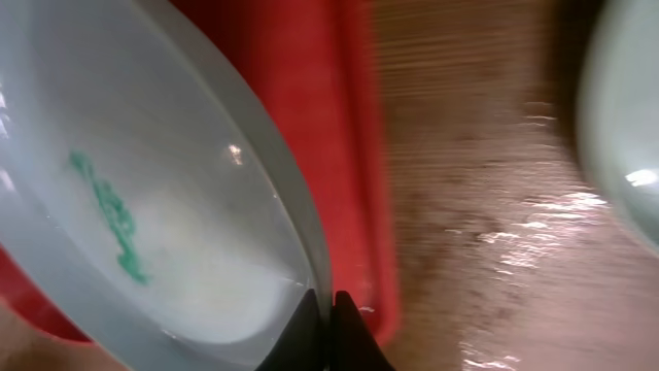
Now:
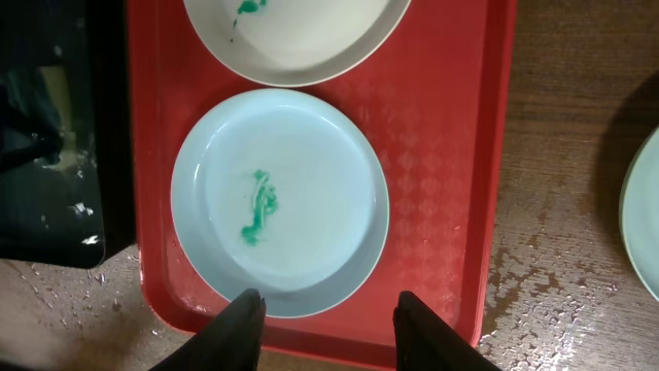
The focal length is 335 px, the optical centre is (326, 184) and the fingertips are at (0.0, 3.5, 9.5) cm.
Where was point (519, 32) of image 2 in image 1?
out of view
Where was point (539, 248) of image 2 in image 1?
[466, 185]
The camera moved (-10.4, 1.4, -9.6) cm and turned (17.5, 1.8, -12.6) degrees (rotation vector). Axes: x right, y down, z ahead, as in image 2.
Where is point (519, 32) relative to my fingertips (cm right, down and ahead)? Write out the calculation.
Match in image 1: out of view, so can't triangulate
Estimated depth ≈ 23.4 cm
Right of the camera = (x - centre x) * depth / focal length = (519 - 326) * 23.4 / 335 = 13.5 cm
Down from the camera = (y - centre y) * depth / focal length = (32 - 184) * 23.4 / 335 = -10.6 cm
From the fingertips = (right, down, depth) - fingertips = (13.5, -10.6, 23.4) - (0.0, 3.5, 9.5) = (13.5, -14.1, 13.9) cm
Between the fingers? no
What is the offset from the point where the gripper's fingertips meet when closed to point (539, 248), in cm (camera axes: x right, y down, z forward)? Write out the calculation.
Match in image 1: (466, 185)
Lens distortion: small
Corrected for the turn = (466, 185) rotated by (-17.5, -1.8, 12.6) degrees = (447, 321)
Disparity in x = 447 - 539 = -92 px
Pixels from centre = 447 - 326 = 121 px
Depth = (focal length * move right - pixels from centre * move ahead) / disparity = (335 * (-10.4) - 121 * (-9.6)) / (-92) = (-3484 - (-1161.6)) / (-92) = -2322.4 / (-92) = 25.2 cm
Right of the camera ≈ 16.2 cm
Down from the camera ≈ 4.9 cm
From the fingertips = (right, down, depth) - fingertips = (16.2, 4.9, 25.2) - (0.0, 3.5, 9.5) = (16.2, 1.4, 15.7) cm
Between the fingers? no
